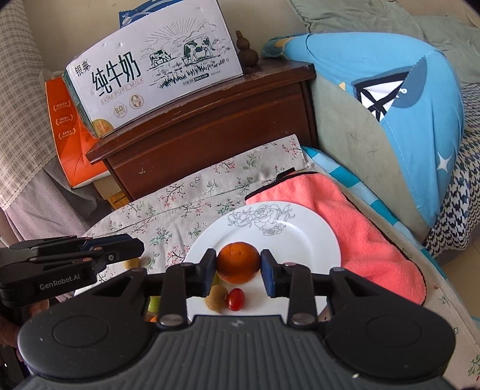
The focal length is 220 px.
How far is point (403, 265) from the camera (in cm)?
16.9
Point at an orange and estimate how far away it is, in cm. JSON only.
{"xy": [238, 265], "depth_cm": 12.8}
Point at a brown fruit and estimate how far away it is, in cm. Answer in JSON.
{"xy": [217, 298], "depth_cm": 22.7}
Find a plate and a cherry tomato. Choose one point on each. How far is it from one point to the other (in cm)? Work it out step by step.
Plate: pixel (300, 240), depth: about 26.8 cm
Cherry tomato: pixel (235, 299), depth: about 22.5 cm
Difference across the image: about 9.8 cm
Depth difference = 26.8 - 22.5 = 4.3 cm
Distance = sqrt(difference across the image^2 + depth difference^2) = sqrt(9.8^2 + 4.3^2) = 10.7 cm
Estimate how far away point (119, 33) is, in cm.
30.1
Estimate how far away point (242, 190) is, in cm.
41.5
